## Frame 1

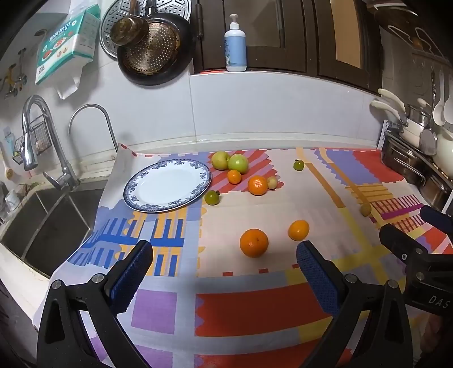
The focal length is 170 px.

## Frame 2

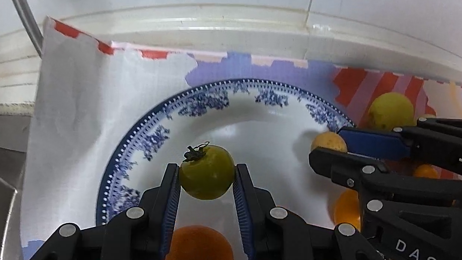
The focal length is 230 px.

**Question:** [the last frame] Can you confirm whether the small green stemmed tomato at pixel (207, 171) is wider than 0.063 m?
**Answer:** No.

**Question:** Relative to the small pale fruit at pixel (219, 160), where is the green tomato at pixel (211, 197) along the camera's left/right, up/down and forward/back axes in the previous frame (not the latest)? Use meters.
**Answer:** 0.012 m to the left, 0.088 m down, 0.091 m back.

